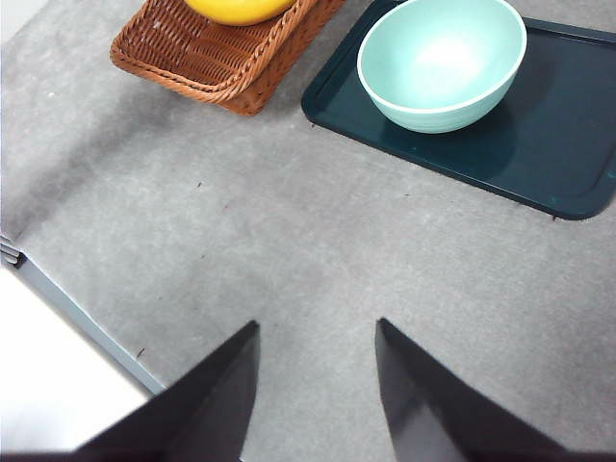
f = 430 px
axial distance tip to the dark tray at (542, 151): 21.6 centimeters
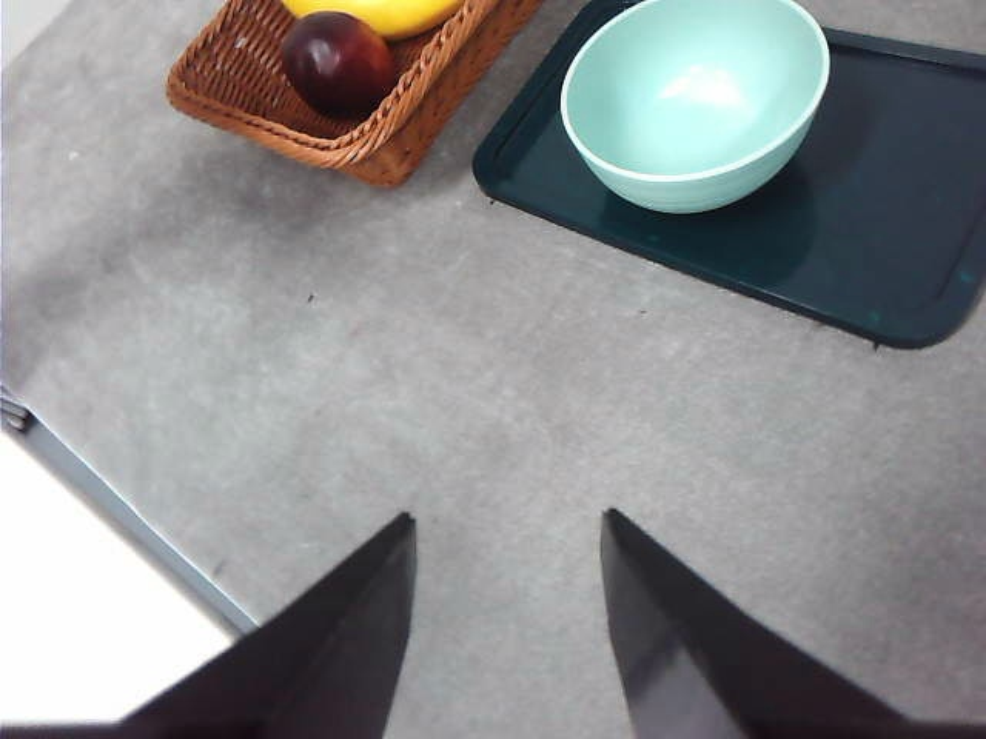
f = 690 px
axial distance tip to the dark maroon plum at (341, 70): 34.7 centimeters
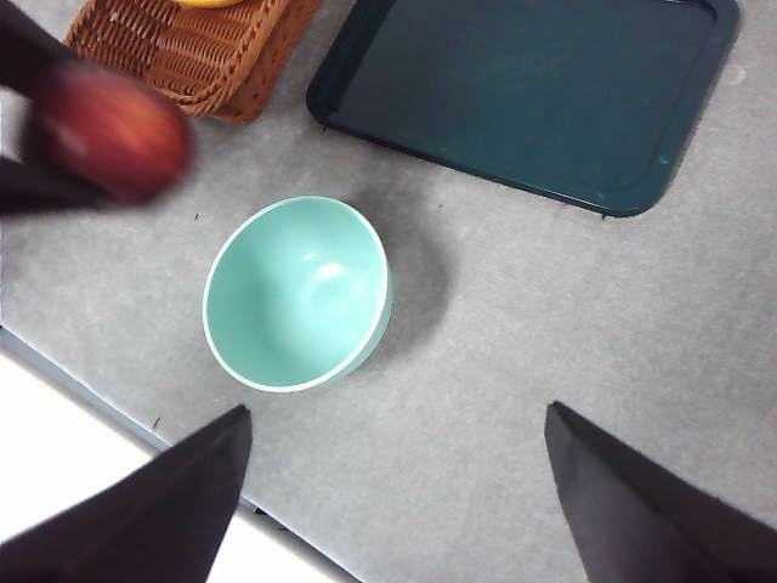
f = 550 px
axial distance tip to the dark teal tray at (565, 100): 27.7 centimeters
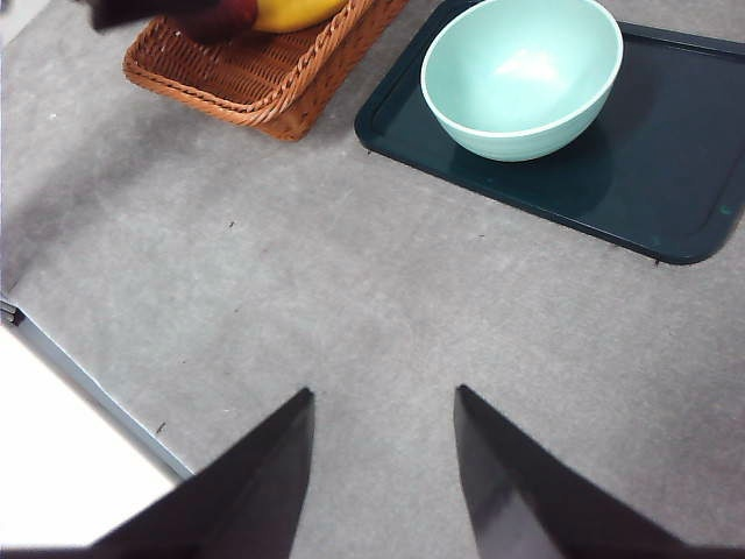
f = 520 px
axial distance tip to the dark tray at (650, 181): 21.9 centimeters
